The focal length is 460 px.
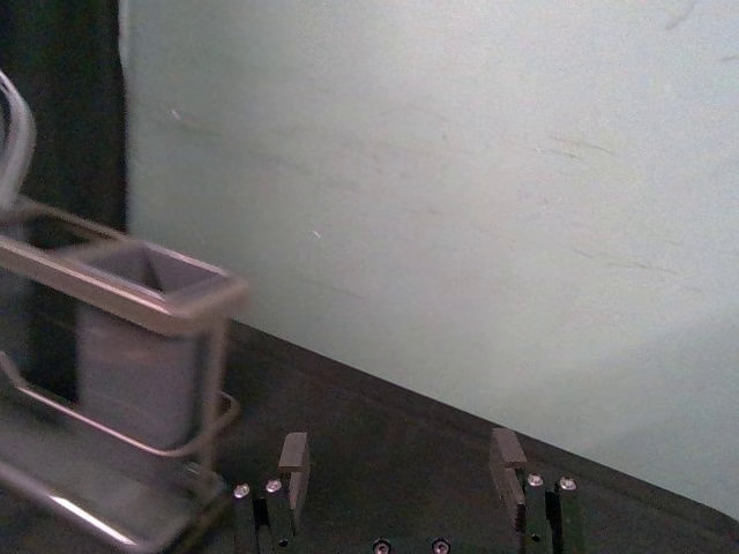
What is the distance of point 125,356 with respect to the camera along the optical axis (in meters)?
0.227

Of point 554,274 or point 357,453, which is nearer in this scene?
point 357,453

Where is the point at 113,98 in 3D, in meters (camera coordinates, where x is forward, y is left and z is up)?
(0.833, 0.472, 0.332)

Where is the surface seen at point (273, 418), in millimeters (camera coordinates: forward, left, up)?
(394, 83, -122)

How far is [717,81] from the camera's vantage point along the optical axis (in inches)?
22.04

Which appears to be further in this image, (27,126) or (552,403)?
(552,403)

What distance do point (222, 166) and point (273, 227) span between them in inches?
5.83

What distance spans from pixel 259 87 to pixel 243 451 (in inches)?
24.84

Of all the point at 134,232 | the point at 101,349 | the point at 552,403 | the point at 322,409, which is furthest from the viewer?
the point at 134,232

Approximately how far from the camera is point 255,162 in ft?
2.666

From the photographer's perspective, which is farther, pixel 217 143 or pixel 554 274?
pixel 217 143

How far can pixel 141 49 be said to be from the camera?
0.832 metres

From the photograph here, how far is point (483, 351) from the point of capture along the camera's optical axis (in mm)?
761

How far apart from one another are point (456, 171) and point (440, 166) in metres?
0.026

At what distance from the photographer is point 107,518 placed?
10.30 inches

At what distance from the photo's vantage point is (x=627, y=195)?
62.8 cm

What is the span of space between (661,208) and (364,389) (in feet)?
1.580

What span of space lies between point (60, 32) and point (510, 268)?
33.22 inches

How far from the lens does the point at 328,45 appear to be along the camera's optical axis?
716 millimetres

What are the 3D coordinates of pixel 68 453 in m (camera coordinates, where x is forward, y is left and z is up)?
(0.302, 0.201, -0.117)

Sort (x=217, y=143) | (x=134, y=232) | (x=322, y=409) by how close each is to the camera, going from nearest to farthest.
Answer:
(x=322, y=409) < (x=217, y=143) < (x=134, y=232)

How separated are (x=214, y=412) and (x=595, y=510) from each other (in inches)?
12.55

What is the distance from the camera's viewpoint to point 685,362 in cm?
65.8
